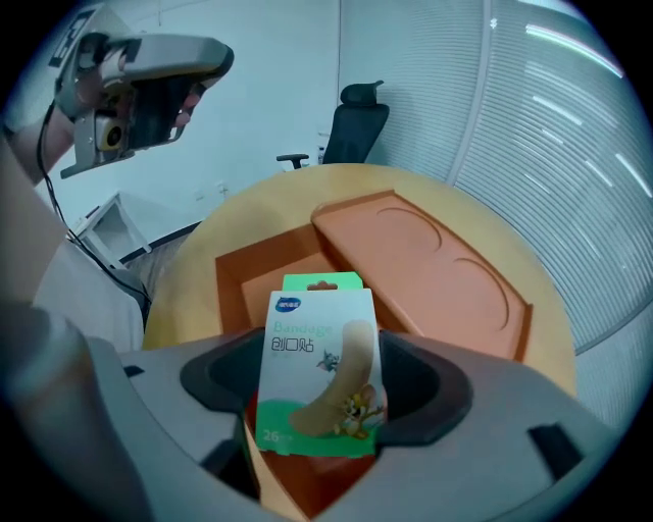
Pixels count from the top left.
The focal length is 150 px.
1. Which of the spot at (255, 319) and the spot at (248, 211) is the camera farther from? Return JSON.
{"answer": "spot at (248, 211)"}
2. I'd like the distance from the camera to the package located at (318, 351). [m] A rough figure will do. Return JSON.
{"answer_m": 0.07}
